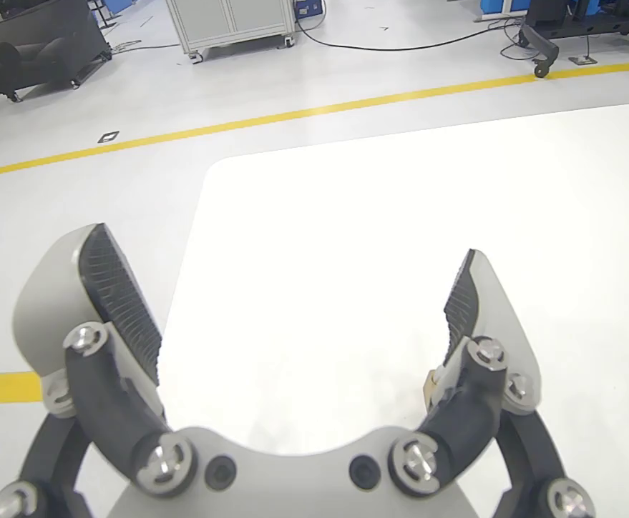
Q: Which is nearer to the camera, would you say: the point at (379, 35) or the point at (161, 156)?
(A) the point at (161, 156)
(B) the point at (379, 35)
A: A
Q: Depth of the point at (282, 386) from the viewer?
(A) 0.26 metres
(B) 0.13 metres
(C) 0.18 metres
A: A
Q: What's the depth of the point at (80, 30) in this frame?
(A) 5.59 metres
(B) 1.64 metres
(C) 3.03 metres
(D) 0.89 metres
A: C
Q: Tell me the distance from the viewpoint to the point at (425, 203).
(A) 0.17 metres
(B) 0.08 metres
(C) 0.79 metres
(D) 0.36 metres
A: D
Q: I need to know which is nearer the camera, the point at (254, 38) or the point at (247, 129).
(A) the point at (247, 129)
(B) the point at (254, 38)
A: A
Q: how far away is the point at (282, 386) from the point at (254, 38)
(A) 3.48 metres
(B) 1.67 metres
(C) 2.41 metres
A: A
